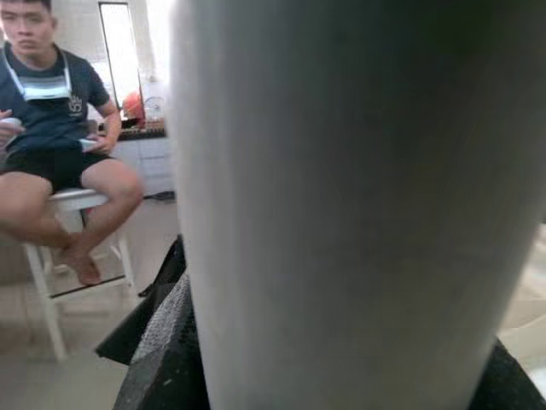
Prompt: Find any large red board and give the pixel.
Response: I don't see the large red board anywhere in the frame.

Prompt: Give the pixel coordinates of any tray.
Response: I can't find the tray in this picture.

